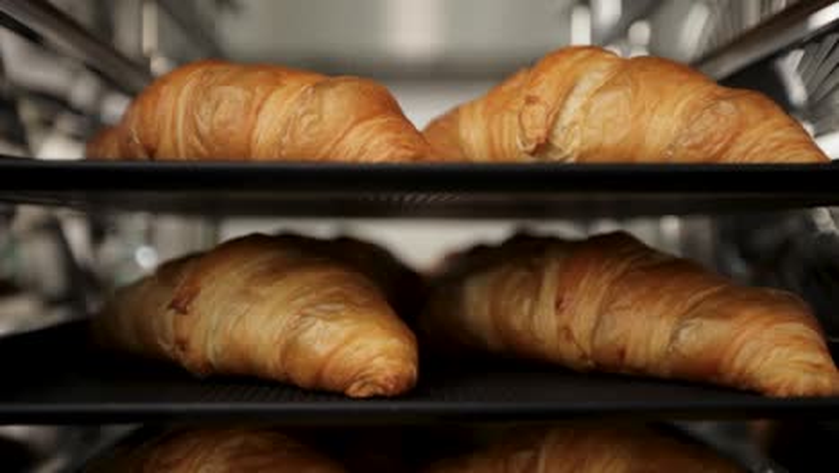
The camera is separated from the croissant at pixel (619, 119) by 525 millimeters.
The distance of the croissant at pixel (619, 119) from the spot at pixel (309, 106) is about 119 millimeters.
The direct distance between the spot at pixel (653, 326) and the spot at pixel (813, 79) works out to 140 millimeters.
